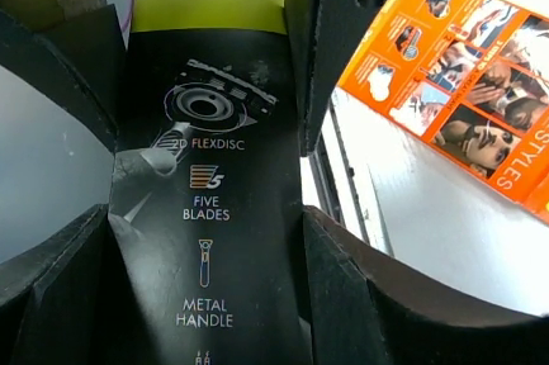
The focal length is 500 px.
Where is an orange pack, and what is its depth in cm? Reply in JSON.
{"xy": [502, 86], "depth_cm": 29.1}
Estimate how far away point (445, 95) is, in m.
0.309
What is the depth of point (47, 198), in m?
0.634
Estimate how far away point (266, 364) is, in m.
0.114
